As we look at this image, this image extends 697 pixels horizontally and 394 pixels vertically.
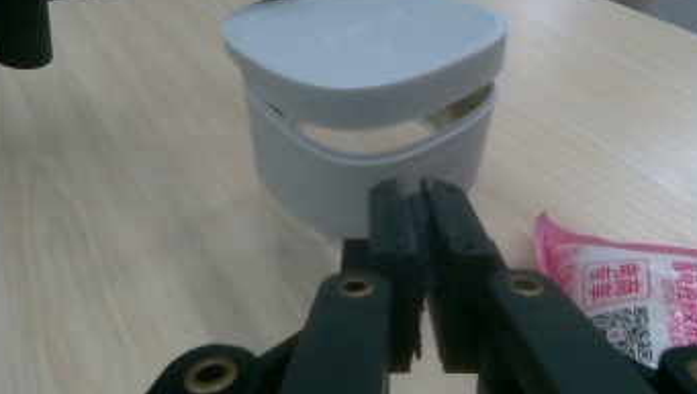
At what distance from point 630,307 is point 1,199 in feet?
1.001

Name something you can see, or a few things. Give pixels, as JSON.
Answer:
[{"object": "pale grey lid", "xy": [368, 35]}]

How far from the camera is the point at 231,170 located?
266mm

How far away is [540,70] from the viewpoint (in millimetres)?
346

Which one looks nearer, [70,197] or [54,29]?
[70,197]

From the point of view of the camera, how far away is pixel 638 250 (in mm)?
176

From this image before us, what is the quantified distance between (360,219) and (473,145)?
0.149 feet

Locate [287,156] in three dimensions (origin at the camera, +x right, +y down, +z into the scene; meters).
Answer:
(-0.018, -0.013, 0.136)

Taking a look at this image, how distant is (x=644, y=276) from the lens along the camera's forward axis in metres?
0.157

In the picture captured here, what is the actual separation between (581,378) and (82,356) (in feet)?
0.656

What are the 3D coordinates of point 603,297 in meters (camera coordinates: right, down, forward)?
(0.094, 0.037, 0.159)

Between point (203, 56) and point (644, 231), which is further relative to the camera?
point (203, 56)

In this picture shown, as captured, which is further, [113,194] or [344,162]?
[113,194]

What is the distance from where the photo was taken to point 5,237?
232 mm

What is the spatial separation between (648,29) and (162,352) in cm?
47.7

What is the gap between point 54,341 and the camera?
194 mm

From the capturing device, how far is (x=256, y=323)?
0.199 m

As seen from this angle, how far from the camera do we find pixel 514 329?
0.193 ft
